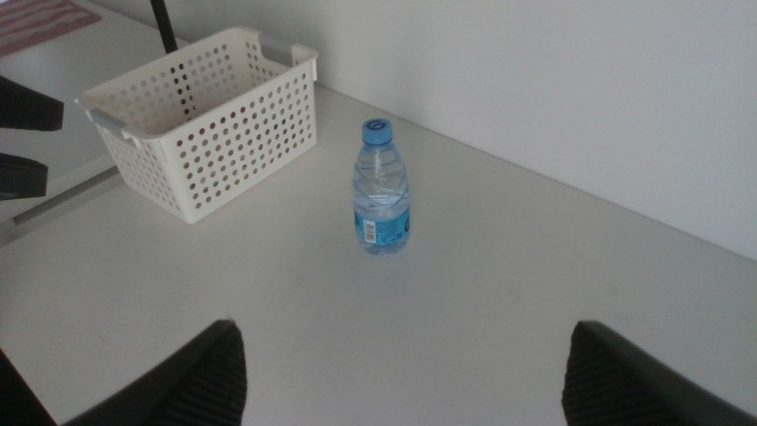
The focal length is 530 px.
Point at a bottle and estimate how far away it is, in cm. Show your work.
Pixel: (380, 176)
Edges: (352, 187), (408, 185)
Apparent span = sqrt((408 - 352)^2 + (187 - 185)^2) = 56 px
Actual span ≈ 6.2 cm
Distance from the camera = focal length * actual span / apparent span = 530 * 6.2 / 56 = 58.7 cm
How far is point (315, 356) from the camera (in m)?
0.54
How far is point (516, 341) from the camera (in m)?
0.54
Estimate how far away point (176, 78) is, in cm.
78.2
